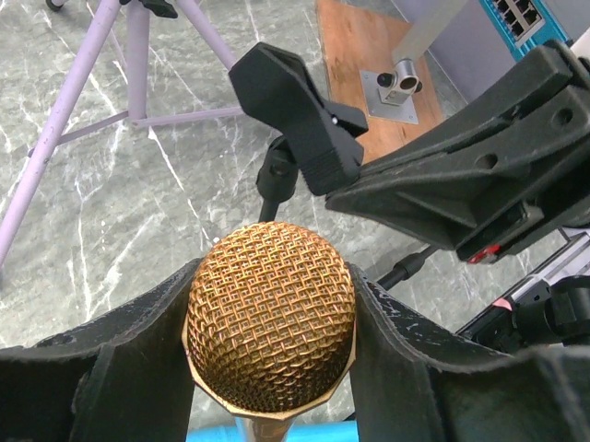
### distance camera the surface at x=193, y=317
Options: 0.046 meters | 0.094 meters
0.094 meters

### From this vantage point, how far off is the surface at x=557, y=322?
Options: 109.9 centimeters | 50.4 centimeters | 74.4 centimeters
50.4 centimeters

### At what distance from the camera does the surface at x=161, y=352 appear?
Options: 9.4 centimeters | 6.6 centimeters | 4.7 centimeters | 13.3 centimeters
9.4 centimeters

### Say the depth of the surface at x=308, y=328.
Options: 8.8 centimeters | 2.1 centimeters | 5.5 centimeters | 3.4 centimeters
8.8 centimeters

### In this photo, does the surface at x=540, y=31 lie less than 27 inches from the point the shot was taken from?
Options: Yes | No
Yes

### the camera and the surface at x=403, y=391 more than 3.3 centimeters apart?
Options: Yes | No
Yes

